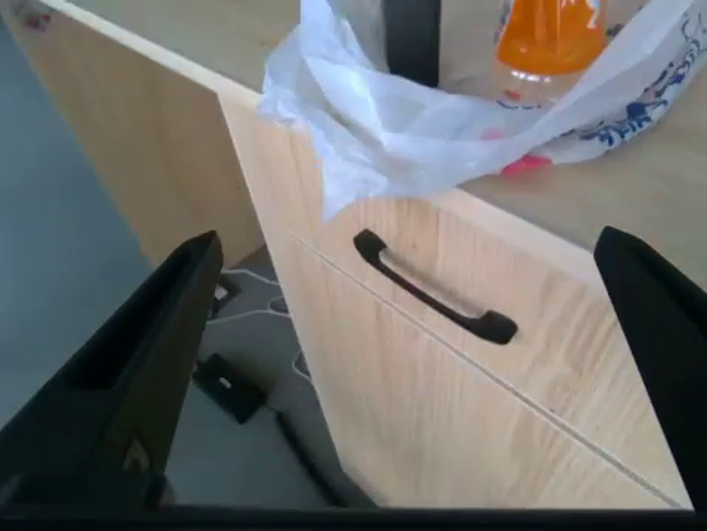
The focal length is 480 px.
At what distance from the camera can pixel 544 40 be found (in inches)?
9.25

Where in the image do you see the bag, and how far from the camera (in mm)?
(467, 103), 202 mm

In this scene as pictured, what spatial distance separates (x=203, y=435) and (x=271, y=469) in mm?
207

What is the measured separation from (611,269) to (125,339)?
0.109 m

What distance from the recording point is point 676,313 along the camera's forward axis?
0.299 feet

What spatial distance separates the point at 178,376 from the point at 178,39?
0.337 metres

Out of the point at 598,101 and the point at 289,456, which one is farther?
the point at 289,456

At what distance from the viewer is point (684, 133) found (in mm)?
230

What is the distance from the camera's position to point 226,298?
1444 mm

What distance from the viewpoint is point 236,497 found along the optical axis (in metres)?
1.087

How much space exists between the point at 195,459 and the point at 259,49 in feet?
3.532

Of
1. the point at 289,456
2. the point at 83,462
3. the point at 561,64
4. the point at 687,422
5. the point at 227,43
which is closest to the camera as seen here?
the point at 83,462

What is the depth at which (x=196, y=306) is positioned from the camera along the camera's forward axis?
0.359ft

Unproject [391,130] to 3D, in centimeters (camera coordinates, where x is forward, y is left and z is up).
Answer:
(20.0, -1.6, 5.6)

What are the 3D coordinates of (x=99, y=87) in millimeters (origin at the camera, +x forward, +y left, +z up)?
(1006, 516, 361)

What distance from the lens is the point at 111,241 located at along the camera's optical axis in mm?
1681

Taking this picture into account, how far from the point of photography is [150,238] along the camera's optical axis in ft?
4.232

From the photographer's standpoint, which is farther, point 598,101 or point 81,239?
point 81,239
